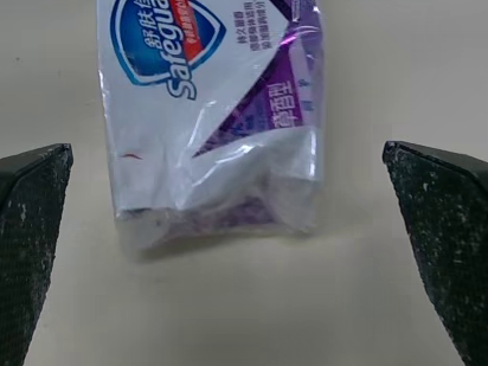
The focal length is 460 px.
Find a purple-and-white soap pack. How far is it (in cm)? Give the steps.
Location: (211, 34)
Edges: (98, 50), (322, 42)
Size in pixels = √((322 − 98)² + (50 − 42)²) = 224 px
Actual size ≈ 6.0 cm
Distance from the camera = focal length × actual size / size in pixels = 460 × 6.0 / 224 = 12.3 cm
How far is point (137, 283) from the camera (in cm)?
12.9
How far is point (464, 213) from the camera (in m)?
0.075
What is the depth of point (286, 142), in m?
0.111
